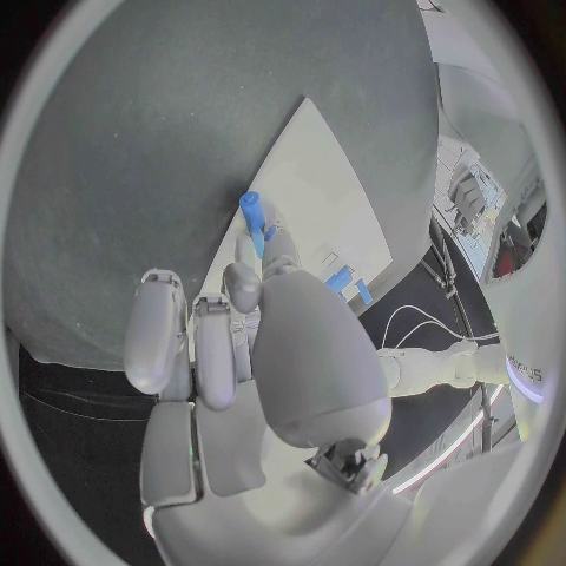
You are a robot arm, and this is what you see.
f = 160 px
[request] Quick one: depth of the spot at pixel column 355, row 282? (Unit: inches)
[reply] 12.4 inches
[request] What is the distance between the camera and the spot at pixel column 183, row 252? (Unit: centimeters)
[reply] 12.4 centimeters
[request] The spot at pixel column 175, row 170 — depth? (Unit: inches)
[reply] 3.1 inches
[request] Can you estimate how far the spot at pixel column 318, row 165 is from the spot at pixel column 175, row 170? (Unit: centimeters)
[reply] 10.5 centimeters
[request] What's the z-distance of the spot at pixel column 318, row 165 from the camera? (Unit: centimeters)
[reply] 11.2 centimeters
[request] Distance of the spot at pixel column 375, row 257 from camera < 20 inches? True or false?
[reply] True
